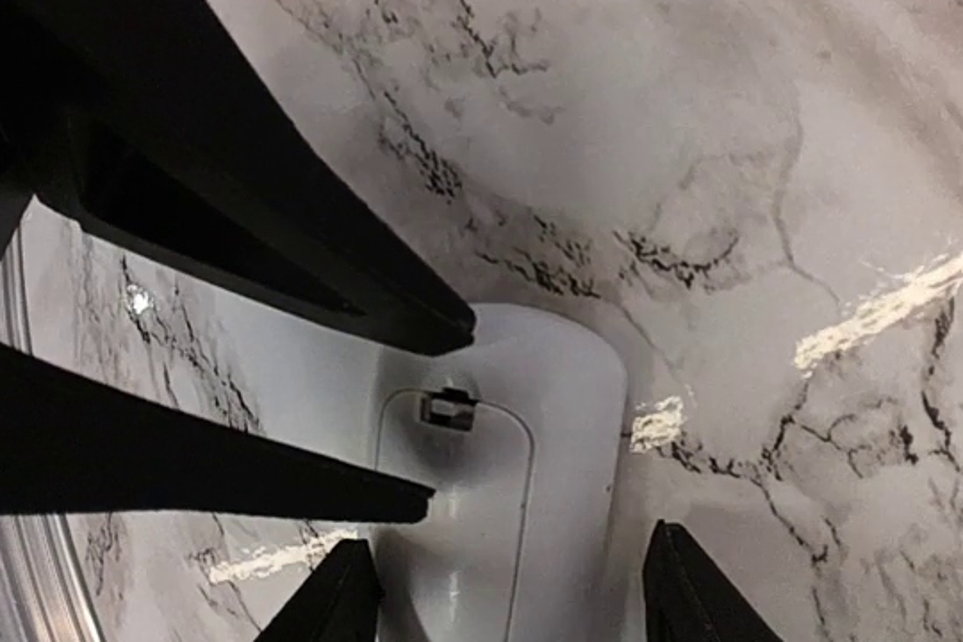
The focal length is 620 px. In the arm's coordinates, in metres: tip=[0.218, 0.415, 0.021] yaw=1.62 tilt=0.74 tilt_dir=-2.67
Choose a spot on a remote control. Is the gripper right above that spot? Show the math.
Remote control: at (510, 421)
Where the gripper would land: (509, 561)
Gap right in the picture ≈ 0.003 m
Gap up in the picture ≈ 0.025 m
Picture right, in the arm's axes = (cos(yaw), sin(yaw)) = (cos(1.62), sin(1.62)) = (-0.049, 0.999)
Picture up, in the arm's axes = (-sin(yaw), cos(yaw)) = (-0.999, -0.049)
Move = gap right × picture right + gap up × picture up = 0.003 × (-0.049, 0.999) + 0.025 × (-0.999, -0.049) = (-0.025, 0.002) m
Target = tip + move = (0.218, 0.415) + (-0.025, 0.002) = (0.193, 0.417) m
Length of the move = √((-0.025)² + 0.002²) = 0.025 m
Lined up (within 0.02 m)? 0.025 ≥ 0.02, so no
